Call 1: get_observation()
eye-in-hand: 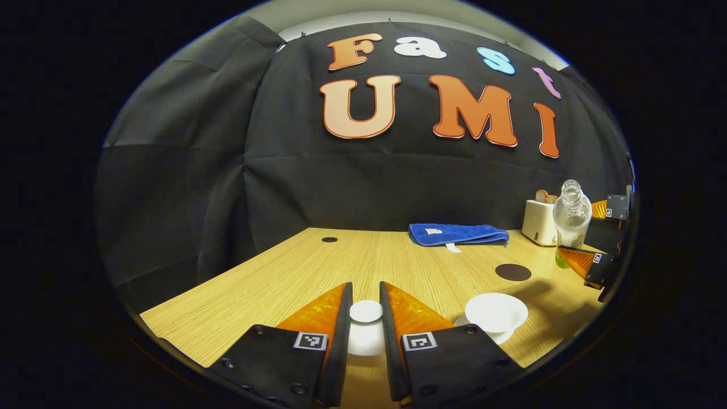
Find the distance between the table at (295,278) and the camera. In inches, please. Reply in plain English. It's 13 inches away.
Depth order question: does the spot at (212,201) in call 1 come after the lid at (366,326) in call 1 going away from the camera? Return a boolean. True
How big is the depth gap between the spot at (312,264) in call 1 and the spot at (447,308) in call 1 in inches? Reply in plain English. Just about 7 inches.
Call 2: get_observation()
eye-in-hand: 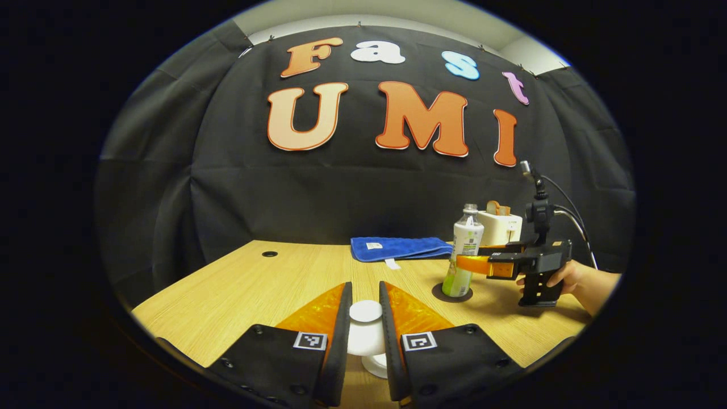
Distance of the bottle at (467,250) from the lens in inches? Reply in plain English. I'd estimate 11 inches.
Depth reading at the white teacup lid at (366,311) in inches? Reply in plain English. 4 inches from the camera.
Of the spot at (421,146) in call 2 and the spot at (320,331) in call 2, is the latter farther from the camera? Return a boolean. False
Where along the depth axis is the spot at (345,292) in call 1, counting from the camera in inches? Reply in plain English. I'd say 5 inches.
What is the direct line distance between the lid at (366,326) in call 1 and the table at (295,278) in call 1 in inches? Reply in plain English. It comes to 11 inches.
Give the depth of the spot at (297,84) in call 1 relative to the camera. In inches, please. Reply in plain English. 22 inches from the camera.
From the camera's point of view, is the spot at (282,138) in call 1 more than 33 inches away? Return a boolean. False
